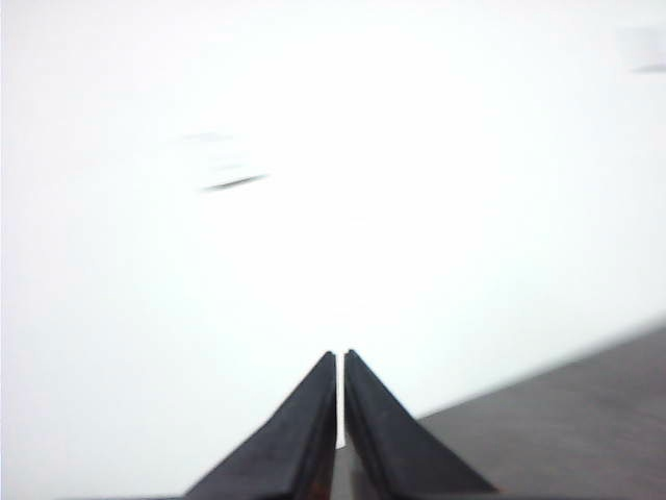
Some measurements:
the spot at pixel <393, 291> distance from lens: 79cm
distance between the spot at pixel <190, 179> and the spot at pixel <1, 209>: 25cm
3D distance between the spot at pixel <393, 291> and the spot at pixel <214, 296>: 29cm
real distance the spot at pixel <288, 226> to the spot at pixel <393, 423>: 67cm
